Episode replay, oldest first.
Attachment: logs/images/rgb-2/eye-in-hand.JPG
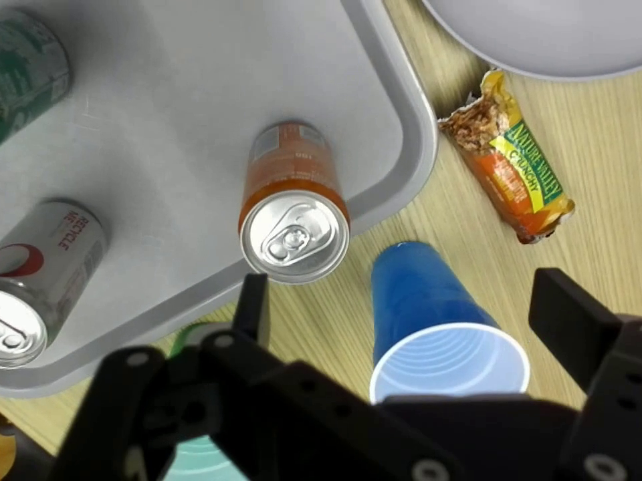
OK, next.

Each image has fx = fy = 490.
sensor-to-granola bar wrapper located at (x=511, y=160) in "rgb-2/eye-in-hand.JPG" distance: 31.7 centimetres
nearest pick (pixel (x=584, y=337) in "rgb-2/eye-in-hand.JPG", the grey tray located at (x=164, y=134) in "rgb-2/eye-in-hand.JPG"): pixel (x=584, y=337) in "rgb-2/eye-in-hand.JPG"
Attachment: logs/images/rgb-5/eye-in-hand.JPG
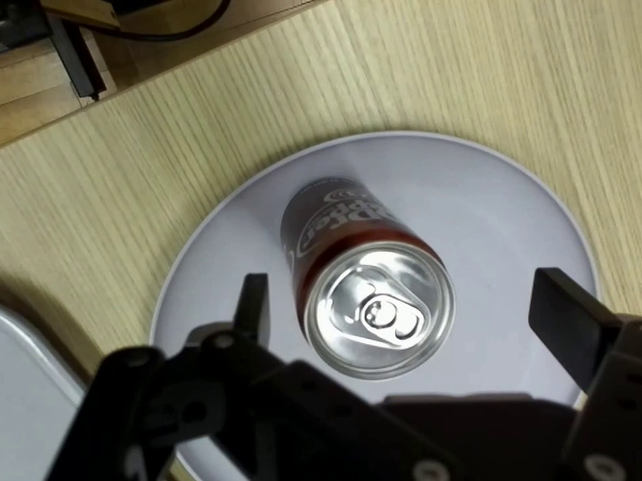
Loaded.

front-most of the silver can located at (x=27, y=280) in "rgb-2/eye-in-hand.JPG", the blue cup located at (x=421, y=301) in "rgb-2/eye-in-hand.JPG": the silver can
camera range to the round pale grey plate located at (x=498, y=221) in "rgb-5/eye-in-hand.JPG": 28.0 centimetres
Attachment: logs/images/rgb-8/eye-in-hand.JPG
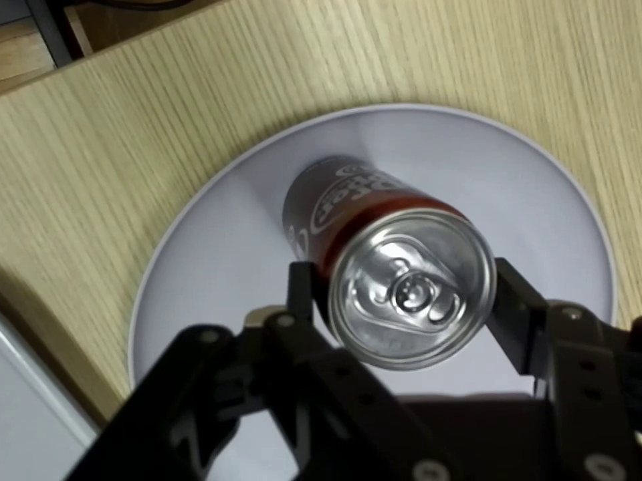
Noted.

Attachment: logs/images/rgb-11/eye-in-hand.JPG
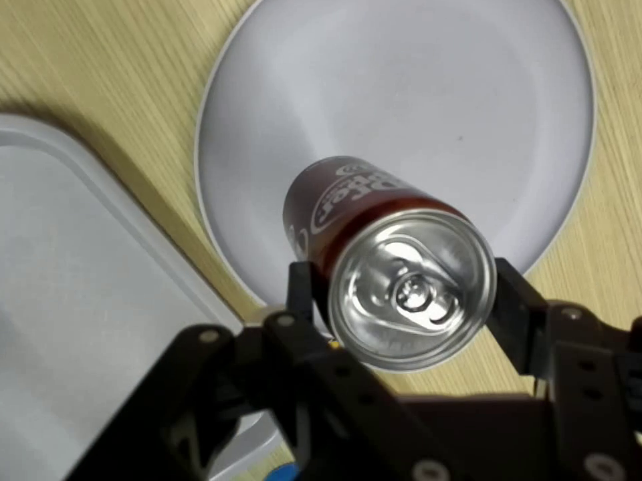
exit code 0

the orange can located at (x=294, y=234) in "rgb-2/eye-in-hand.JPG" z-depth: 23.8 centimetres
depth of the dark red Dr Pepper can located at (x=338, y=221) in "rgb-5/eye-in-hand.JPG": 18.8 centimetres
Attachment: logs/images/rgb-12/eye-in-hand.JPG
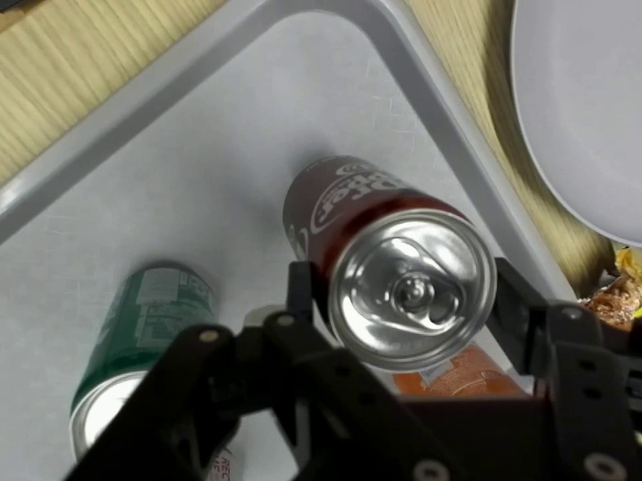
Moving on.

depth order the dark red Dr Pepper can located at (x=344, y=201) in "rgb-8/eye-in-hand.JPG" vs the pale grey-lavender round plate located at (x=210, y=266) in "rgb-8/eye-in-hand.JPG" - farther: the pale grey-lavender round plate
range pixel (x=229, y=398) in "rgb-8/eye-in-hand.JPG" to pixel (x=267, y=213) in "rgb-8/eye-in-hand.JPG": 13.5 centimetres
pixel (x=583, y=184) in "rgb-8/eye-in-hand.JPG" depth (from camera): 26.9 centimetres
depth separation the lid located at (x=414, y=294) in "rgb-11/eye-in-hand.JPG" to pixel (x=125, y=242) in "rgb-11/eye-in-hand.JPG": 15.5 centimetres
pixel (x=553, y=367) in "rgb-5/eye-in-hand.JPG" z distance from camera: 31.7 centimetres
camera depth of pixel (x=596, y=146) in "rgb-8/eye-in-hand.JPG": 26.3 centimetres
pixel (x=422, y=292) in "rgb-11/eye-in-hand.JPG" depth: 15.1 centimetres
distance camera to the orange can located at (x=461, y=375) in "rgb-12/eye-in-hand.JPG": 25.9 centimetres
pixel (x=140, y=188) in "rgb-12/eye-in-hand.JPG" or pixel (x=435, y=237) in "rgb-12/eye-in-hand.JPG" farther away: pixel (x=140, y=188) in "rgb-12/eye-in-hand.JPG"
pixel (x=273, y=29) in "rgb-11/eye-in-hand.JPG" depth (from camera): 27.3 centimetres
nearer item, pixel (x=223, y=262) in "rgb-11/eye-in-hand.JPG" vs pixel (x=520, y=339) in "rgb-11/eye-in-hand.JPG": pixel (x=520, y=339) in "rgb-11/eye-in-hand.JPG"
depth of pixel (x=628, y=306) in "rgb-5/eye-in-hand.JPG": 31.9 centimetres
